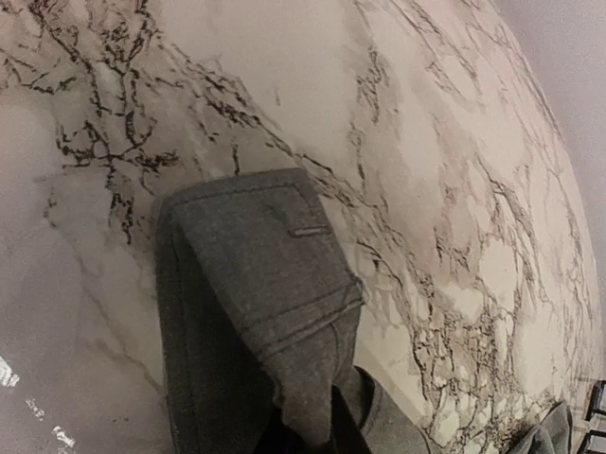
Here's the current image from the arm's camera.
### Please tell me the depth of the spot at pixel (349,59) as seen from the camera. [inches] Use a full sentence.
In this image, the depth of the spot at pixel (349,59) is roughly 4.9 inches.

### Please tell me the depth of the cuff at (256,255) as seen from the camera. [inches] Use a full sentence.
In this image, the depth of the cuff at (256,255) is roughly 3.8 inches.

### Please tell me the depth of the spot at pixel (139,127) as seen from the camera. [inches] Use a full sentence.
In this image, the depth of the spot at pixel (139,127) is roughly 3.3 inches.

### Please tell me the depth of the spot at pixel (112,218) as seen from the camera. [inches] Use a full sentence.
In this image, the depth of the spot at pixel (112,218) is roughly 3.1 inches.

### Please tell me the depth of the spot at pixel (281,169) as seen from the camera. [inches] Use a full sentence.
In this image, the depth of the spot at pixel (281,169) is roughly 4.1 inches.

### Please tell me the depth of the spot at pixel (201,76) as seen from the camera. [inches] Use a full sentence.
In this image, the depth of the spot at pixel (201,76) is roughly 3.7 inches.

